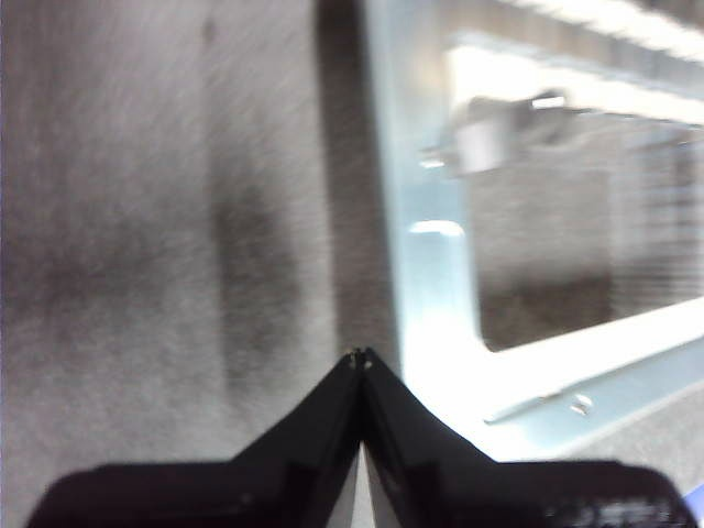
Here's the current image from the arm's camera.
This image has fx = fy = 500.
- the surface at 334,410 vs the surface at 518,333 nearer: The surface at 334,410.
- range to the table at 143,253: 0.152 meters.
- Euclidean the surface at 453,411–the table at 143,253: 0.117 meters.
